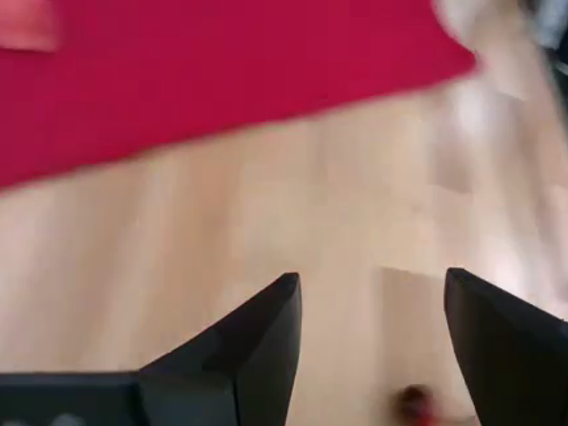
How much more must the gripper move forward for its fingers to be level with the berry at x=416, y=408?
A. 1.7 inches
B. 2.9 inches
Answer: B
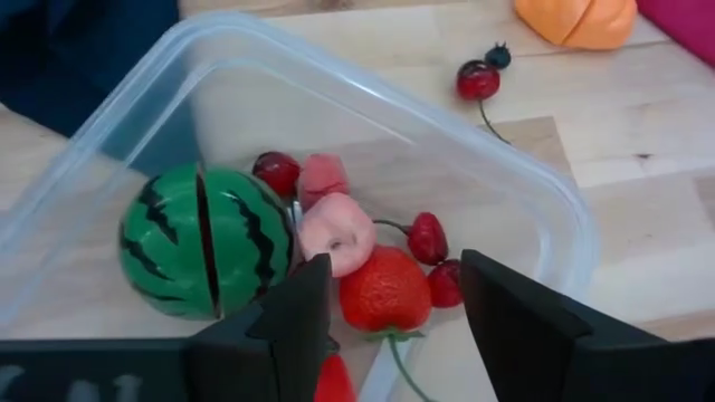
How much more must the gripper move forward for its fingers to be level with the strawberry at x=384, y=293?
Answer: 1.0 inches
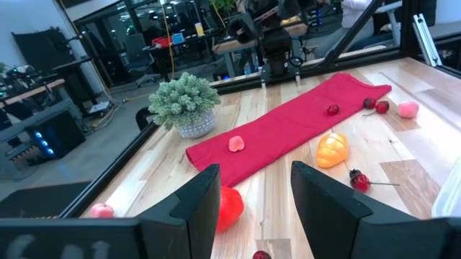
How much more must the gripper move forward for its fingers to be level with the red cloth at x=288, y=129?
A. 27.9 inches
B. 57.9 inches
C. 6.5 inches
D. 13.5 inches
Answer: D
